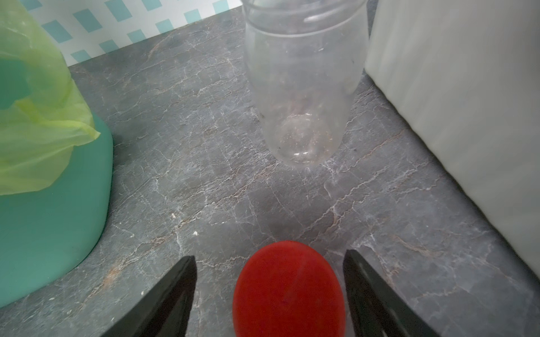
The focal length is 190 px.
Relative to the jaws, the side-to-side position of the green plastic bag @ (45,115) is 0.157m left.
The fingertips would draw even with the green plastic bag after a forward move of 0.070m.
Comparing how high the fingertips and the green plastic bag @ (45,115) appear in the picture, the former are lower.
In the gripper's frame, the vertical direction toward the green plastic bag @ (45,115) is up.
